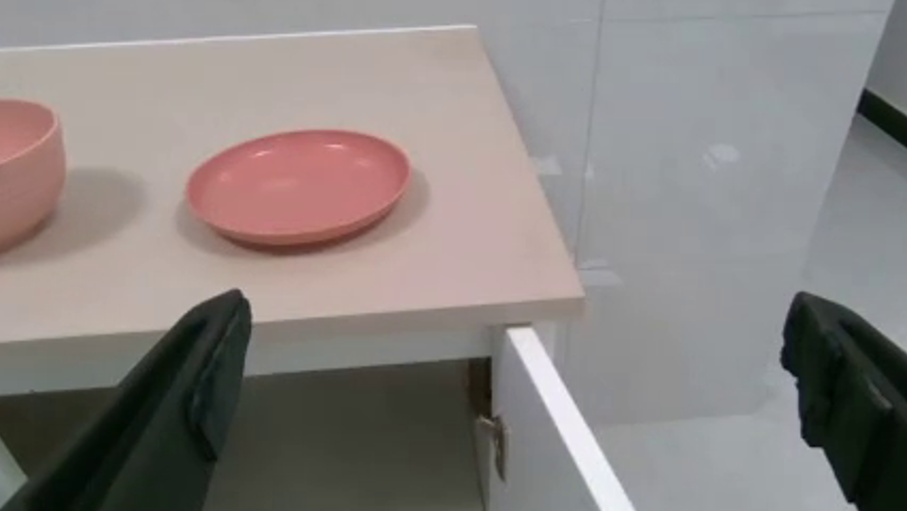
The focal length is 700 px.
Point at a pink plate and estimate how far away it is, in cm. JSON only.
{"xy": [299, 188], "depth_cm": 54.9}
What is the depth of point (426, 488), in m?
0.752
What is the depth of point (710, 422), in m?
1.285
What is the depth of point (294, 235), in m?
0.466
